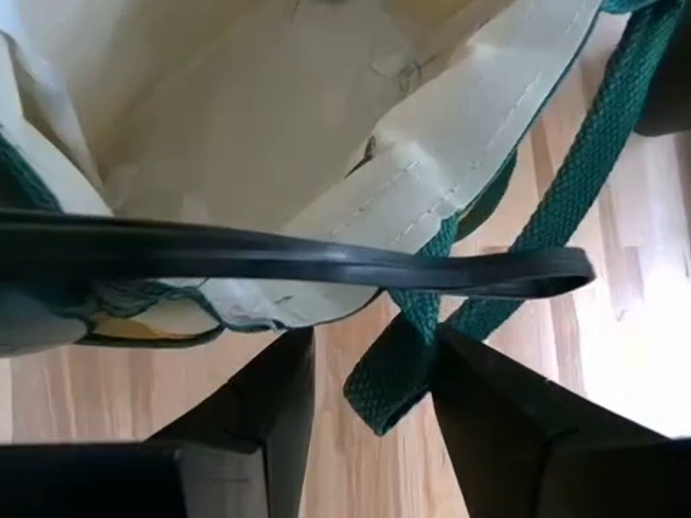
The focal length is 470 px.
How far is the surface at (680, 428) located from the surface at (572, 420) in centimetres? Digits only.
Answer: 31.1
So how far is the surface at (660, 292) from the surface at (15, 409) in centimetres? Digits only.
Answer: 36.2
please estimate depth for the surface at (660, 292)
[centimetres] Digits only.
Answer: 30.5
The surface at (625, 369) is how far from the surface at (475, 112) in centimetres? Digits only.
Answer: 25.9
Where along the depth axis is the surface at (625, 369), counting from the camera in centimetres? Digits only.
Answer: 29.0
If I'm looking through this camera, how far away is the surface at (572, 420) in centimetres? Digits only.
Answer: 6.2
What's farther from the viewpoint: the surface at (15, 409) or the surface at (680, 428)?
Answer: surface at (680, 428)
